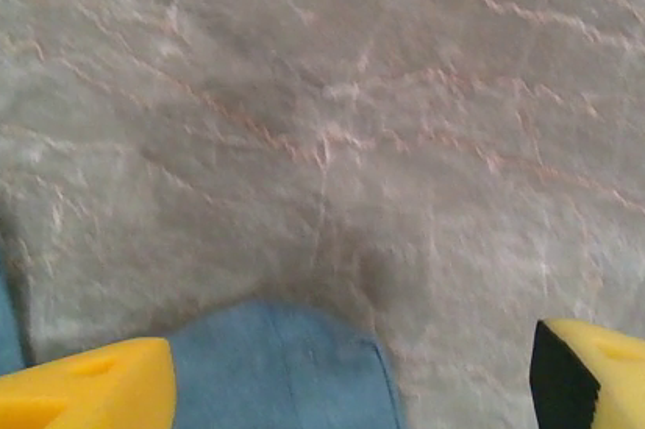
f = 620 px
Query: you're the gripper. is the cloth located at (291, 414) less than 87 millimetres from your fingertips?
Result: Yes
